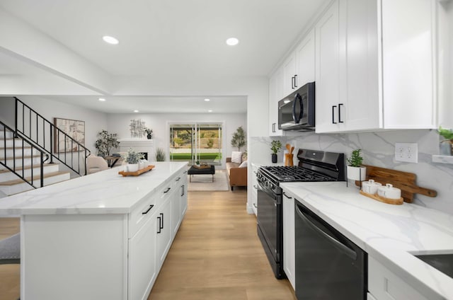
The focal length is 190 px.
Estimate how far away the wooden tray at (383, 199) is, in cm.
118.7
